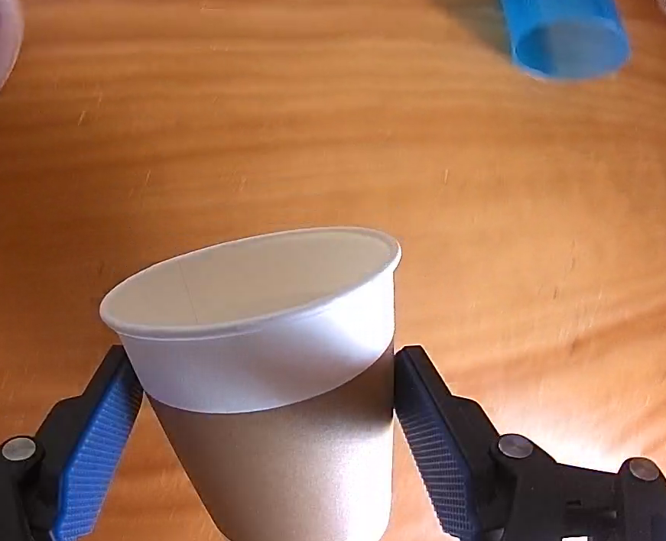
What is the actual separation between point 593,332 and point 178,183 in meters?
0.226

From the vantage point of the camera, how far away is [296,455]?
89mm

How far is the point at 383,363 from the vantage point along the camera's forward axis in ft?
0.318

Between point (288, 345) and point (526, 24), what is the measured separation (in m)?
0.202

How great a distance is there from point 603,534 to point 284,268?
86 mm

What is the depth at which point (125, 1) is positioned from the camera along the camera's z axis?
0.175m

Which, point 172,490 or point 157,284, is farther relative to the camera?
point 172,490

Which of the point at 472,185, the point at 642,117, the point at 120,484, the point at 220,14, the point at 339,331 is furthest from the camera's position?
the point at 642,117

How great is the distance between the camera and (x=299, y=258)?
106 millimetres

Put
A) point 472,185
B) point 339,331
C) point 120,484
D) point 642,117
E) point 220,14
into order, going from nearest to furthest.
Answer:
point 339,331
point 120,484
point 220,14
point 472,185
point 642,117

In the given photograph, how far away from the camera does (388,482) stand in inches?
4.40

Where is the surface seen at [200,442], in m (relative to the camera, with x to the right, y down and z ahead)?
(-0.026, 0.036, 0.089)

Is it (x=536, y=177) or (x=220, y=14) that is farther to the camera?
(x=536, y=177)

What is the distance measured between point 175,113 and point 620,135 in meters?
0.262

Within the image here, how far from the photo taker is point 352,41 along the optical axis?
0.203 meters

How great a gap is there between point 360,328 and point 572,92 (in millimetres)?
238

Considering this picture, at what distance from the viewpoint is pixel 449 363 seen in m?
0.205

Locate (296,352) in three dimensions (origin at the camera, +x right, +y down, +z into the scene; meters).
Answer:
(-0.006, 0.014, 0.080)

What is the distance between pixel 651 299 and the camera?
0.249 metres

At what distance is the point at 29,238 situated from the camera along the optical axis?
0.525ft

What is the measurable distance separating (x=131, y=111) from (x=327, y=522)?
168mm

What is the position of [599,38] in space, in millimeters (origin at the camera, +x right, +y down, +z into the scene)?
(152, -120, 204)

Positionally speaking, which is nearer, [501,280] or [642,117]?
[501,280]
